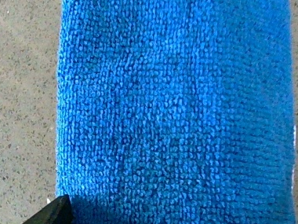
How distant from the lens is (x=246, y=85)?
96 mm

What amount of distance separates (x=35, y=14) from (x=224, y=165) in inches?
13.24

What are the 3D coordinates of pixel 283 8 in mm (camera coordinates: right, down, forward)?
(52, -40, 122)

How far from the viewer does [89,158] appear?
0.10m

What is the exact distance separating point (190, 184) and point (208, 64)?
0.121 ft

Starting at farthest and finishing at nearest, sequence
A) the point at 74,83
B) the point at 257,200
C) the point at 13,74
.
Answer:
the point at 13,74 → the point at 74,83 → the point at 257,200

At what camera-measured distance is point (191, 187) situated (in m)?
0.09

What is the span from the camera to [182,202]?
8.6cm

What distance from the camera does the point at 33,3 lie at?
1.214 feet

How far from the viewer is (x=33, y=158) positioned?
29.5 cm

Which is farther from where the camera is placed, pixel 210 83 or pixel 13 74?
pixel 13 74

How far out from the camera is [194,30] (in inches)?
4.00

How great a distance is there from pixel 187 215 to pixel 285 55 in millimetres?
73

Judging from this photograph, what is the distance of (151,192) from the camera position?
0.09 meters

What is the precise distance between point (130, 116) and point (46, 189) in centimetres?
21.2

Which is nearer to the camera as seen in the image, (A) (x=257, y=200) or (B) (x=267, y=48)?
(A) (x=257, y=200)

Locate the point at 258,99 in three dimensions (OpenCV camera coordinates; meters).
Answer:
(0.034, -0.004, 0.097)
